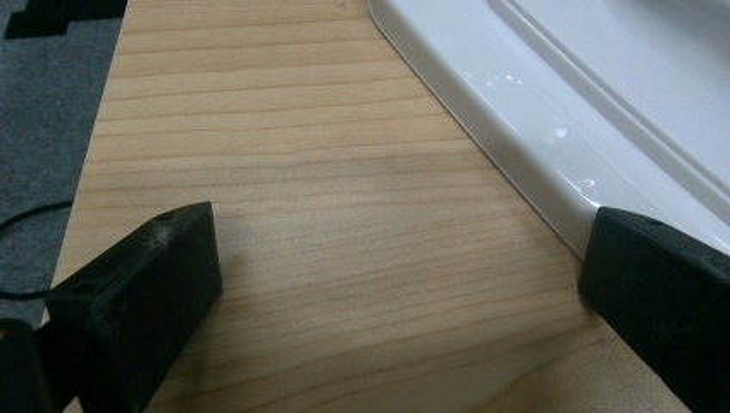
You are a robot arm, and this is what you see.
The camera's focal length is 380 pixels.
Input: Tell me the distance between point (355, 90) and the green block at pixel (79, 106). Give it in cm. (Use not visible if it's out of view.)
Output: not visible
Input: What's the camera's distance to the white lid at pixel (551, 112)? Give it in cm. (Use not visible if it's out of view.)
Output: I'd say 11.2 centimeters.
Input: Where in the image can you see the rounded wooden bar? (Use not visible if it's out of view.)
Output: not visible
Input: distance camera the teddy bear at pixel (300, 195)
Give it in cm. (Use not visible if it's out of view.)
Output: not visible
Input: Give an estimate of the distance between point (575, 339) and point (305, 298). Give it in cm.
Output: It comes to 6.8 centimeters.
